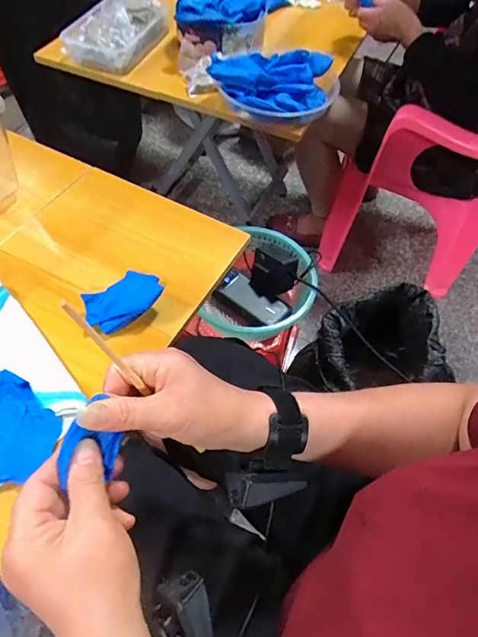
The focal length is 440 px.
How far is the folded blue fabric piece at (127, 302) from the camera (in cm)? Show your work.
Opposite edges: (85, 319), (159, 281)
Actual size ~ 10.7 cm
Size in the image = sqrt((159 - 85)**2 + (319 - 281)**2) = 83 px
Distance from the camera = focal length * actual size / size in the image = 440 * 10.7 / 83 = 56.7 cm
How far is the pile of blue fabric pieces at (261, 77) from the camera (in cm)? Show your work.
Opposite edges: (206, 68), (330, 68)
Actual size ~ 23.2 cm
Size in the image = 330 - 206 = 124 px
Distance from the camera = focal length * actual size / size in the image = 440 * 23.2 / 124 = 82.3 cm
